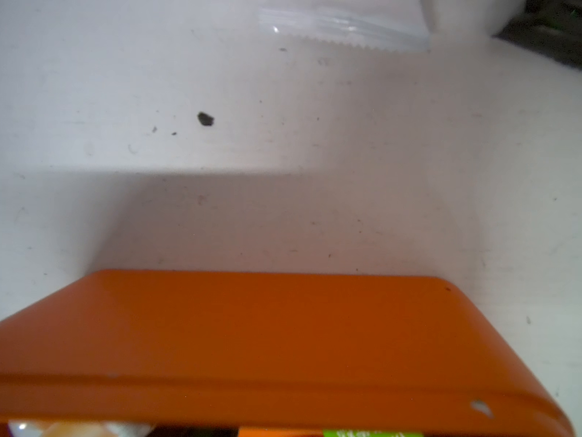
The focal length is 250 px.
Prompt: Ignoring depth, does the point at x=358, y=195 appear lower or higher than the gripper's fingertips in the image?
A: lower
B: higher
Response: B

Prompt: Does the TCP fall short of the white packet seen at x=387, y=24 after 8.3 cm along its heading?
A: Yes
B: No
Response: B

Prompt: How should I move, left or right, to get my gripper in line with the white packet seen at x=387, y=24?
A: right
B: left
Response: A

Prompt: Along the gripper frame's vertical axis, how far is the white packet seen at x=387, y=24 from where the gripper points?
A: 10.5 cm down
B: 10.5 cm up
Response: B

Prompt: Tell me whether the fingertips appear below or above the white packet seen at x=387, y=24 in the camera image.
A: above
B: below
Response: B

